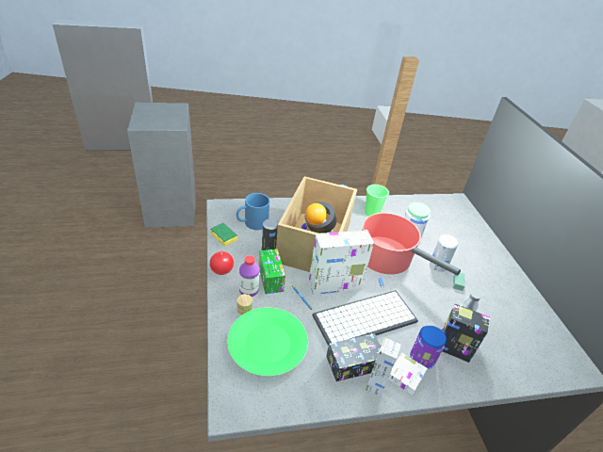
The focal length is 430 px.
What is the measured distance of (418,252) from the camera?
4.602 ft

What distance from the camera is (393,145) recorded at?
286.6 cm

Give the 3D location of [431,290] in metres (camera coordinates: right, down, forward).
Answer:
(0.434, 0.216, 1.435)

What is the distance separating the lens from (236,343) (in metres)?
1.193

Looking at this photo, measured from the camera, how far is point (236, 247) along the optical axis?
1.506m

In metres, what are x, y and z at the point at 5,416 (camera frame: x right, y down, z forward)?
(-1.192, 0.768, 1.724)

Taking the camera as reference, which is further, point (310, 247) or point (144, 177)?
point (144, 177)

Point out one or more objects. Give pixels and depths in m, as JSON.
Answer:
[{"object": "cylinder", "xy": [244, 304], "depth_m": 1.260}, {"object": "can", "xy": [445, 250], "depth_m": 1.444}, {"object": "keyboard", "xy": [365, 317], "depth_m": 1.298}, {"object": "box", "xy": [271, 271], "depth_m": 1.327}]

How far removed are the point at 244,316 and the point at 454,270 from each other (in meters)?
0.653

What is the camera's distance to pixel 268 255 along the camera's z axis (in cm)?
137.9

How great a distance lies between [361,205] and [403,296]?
486 millimetres

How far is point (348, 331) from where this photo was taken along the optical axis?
1.252 metres

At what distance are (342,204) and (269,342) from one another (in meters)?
0.612

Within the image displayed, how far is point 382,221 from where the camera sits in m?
1.571

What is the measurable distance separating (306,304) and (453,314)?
43.1 centimetres

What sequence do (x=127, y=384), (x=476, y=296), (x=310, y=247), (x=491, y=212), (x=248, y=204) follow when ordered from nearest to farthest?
(x=476, y=296), (x=310, y=247), (x=248, y=204), (x=491, y=212), (x=127, y=384)

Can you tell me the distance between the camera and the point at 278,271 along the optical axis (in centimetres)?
132.9

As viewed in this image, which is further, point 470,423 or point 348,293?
point 470,423
